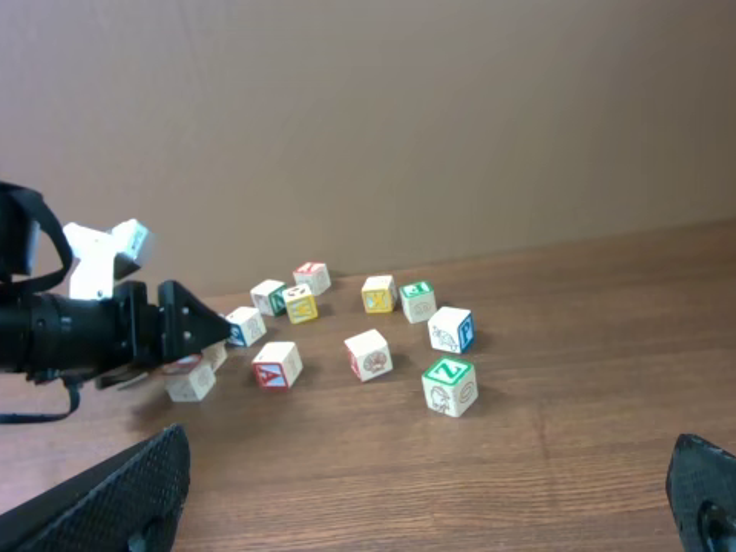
1. If a scanner bar swept this photo starting at its right side, which would it pass over later, the baseball cube seen at (x=450, y=376) or the whitish cube seen at (x=278, y=365)?
the whitish cube
2. Sideways bump of the whitish cube seen at (x=278, y=365) with the gripper: trailing edge is left or right, camera view?
right
